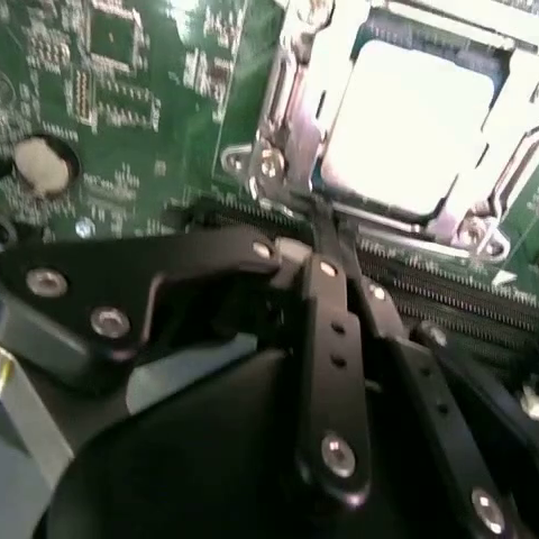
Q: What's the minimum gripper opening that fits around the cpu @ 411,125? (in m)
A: 0.041
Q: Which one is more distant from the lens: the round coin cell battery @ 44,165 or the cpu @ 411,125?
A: round coin cell battery
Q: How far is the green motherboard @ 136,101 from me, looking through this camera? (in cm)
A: 14.5
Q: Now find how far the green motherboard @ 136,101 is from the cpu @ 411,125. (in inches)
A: 3.5
